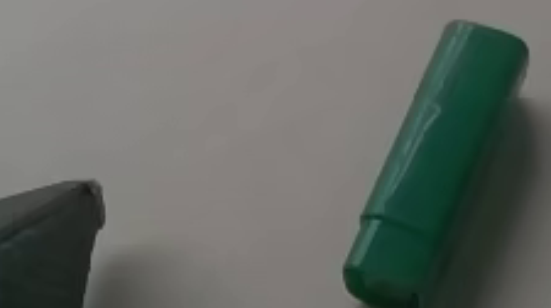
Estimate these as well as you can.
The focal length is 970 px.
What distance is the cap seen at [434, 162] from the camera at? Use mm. 99 mm
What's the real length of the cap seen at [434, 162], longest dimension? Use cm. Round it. 3 cm
